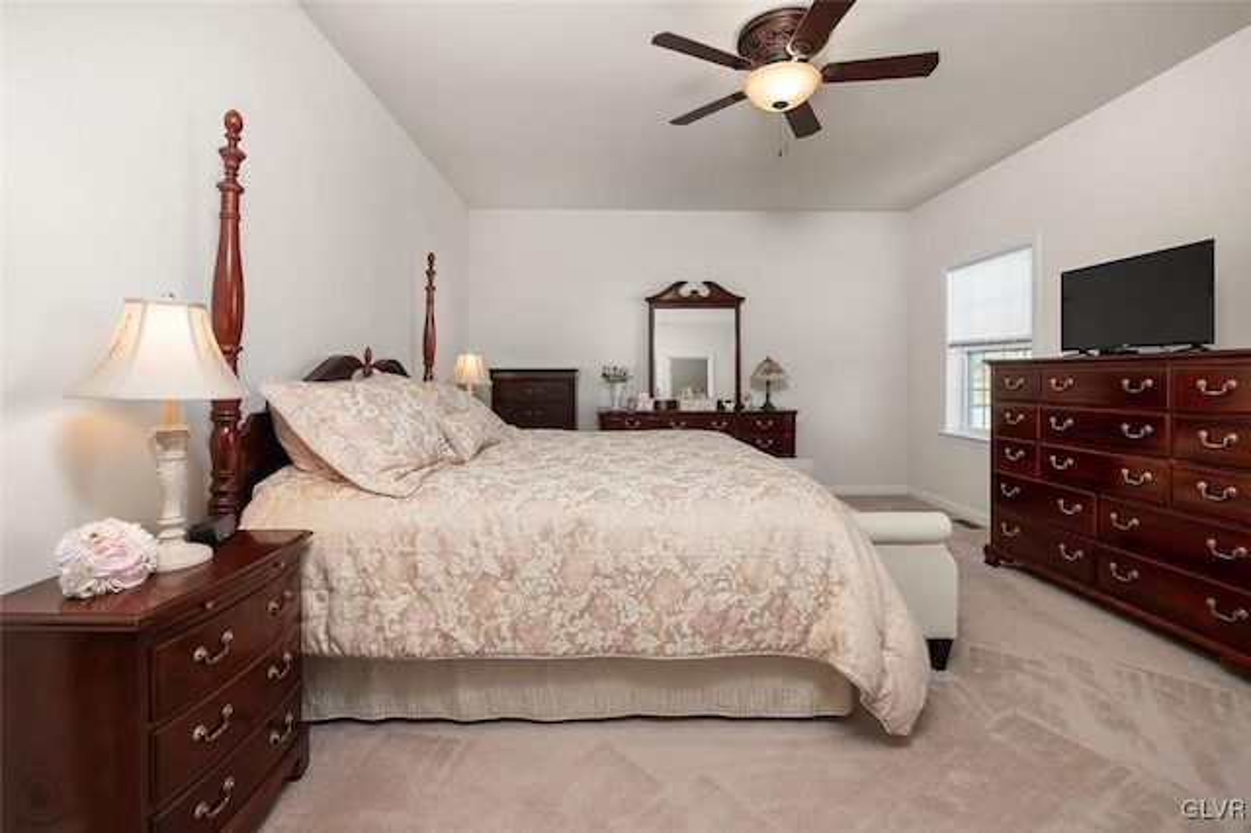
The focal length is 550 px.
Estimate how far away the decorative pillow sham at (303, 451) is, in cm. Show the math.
Edges: (269, 406), (344, 482)
True size ≈ 35.1 cm
Apparent size = √((344 − 269)² + (482 − 406)²) = 107 px
Depth = focal length × true size / apparent size = 550 × 35.1 / 107 = 180.4 cm
